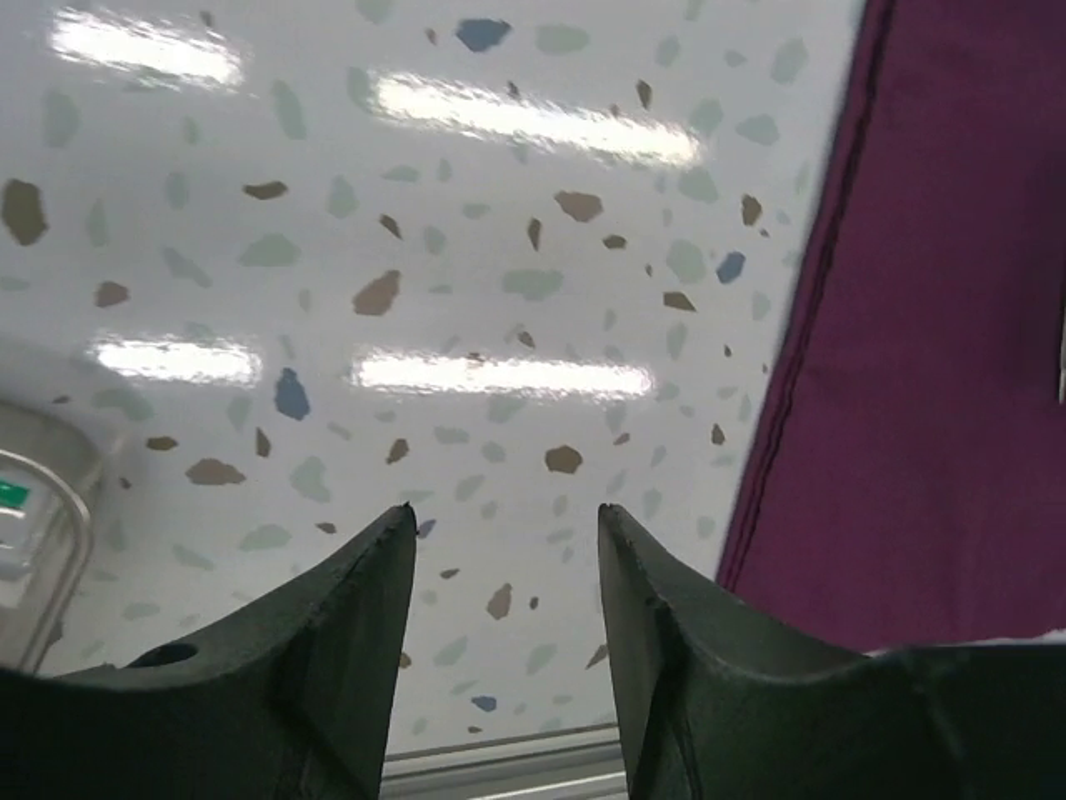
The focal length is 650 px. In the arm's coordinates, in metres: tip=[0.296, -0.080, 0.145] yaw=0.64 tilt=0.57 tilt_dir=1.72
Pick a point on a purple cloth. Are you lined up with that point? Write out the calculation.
Purple cloth: pixel (901, 515)
Spot straight below the gripper: (423, 359)
Offset right in the image: about 0.278 m
Offset up in the image: about -0.116 m
Image right, in the arm's axes = (cos(yaw), sin(yaw)) = (cos(0.64), sin(0.64)) = (0.802, 0.597)
Image up, in the arm's axes = (-sin(yaw), cos(yaw)) = (-0.597, 0.802)
Move = offset right * image right + offset up * image up = 0.278 * (0.802, 0.597) + (-0.116) * (-0.597, 0.802) = (0.292, 0.073) m
Goal = tip + move = (0.296, -0.080) + (0.292, 0.073) = (0.588, -0.007) m
Distance to move = sqrt(0.292^2 + 0.073^2) = 0.301 m
Lined up (within 0.02 m)? 0.301 >= 0.02, so no
